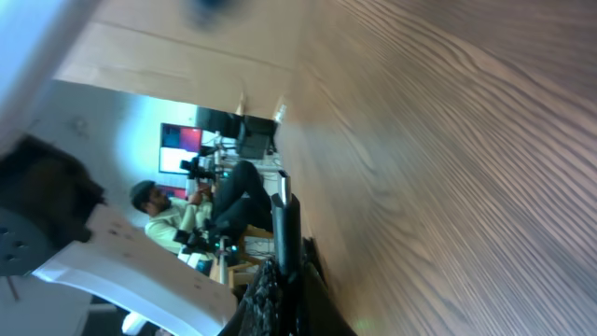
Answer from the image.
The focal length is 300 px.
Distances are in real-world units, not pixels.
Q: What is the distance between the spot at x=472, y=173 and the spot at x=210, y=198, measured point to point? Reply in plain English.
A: Measured point to point, the spot at x=472, y=173 and the spot at x=210, y=198 are 240.3 cm apart.
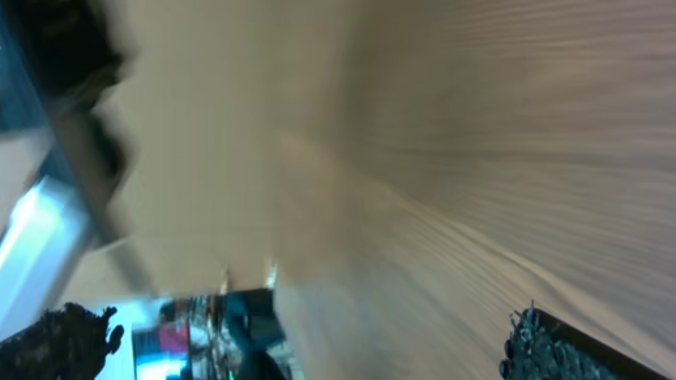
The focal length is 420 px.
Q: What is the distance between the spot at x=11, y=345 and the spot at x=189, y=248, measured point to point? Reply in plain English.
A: Measured point to point, the spot at x=11, y=345 and the spot at x=189, y=248 are 86.8 cm apart.
